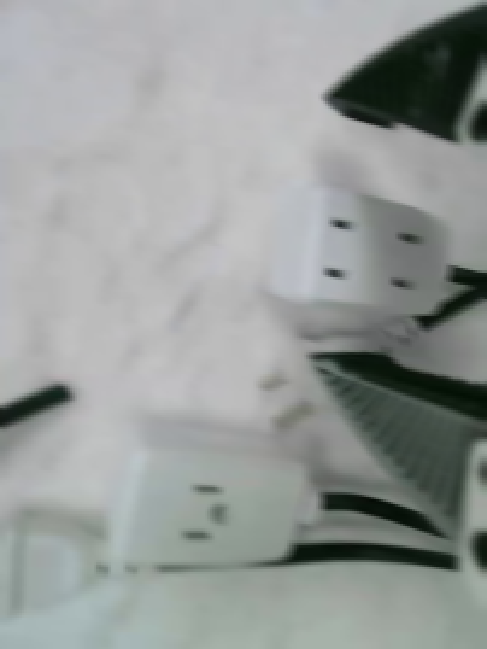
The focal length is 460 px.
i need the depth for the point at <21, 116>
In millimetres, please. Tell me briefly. The camera is 106 mm from the point at <21, 116>.
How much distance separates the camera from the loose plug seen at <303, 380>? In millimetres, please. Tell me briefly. About 139 mm.
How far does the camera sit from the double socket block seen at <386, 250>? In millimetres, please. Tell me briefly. Close to 120 mm.
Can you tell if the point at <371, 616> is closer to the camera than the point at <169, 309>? No
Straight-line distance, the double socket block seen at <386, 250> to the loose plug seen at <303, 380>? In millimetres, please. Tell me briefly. Best guess: 45 mm.
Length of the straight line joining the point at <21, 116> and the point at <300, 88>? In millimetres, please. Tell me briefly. Roughly 71 mm in a straight line.
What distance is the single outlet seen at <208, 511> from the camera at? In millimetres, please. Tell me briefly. Estimated at 119 mm.
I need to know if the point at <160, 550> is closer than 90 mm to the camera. No
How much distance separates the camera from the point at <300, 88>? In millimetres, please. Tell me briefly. Looks like 126 mm.
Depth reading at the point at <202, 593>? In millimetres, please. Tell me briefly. I'd estimate 139 mm.
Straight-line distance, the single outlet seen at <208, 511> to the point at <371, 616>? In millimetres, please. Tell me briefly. About 85 mm, straight-line.
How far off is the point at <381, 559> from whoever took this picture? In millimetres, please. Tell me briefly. I'd say 151 mm.
